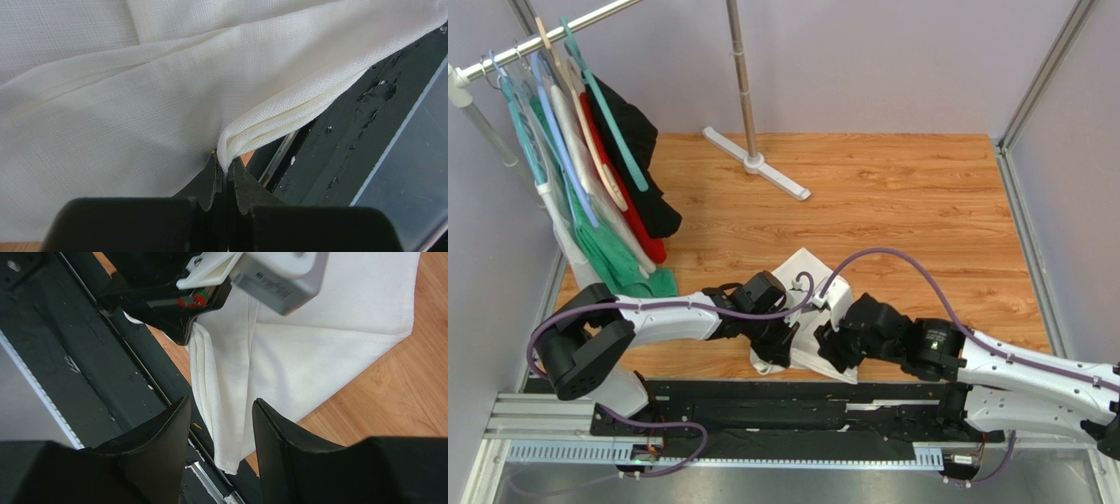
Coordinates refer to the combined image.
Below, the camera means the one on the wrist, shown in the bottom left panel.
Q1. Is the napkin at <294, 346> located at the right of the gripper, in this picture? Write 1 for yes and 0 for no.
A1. 1

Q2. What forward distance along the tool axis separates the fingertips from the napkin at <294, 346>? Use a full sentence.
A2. Only counting the approach direction, the napkin at <294, 346> is forward of the fingertip plane by 10.6cm.

